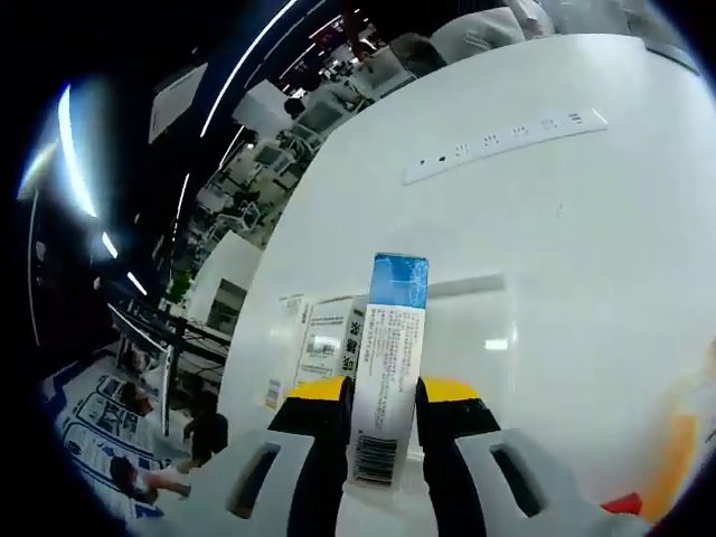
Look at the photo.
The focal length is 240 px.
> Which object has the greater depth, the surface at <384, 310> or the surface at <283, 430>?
surface at <384, 310>
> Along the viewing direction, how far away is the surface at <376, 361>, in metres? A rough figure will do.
0.10
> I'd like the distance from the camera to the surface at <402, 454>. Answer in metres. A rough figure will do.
0.08
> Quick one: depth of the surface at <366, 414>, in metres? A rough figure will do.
0.09
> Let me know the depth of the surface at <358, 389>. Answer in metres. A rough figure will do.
0.09
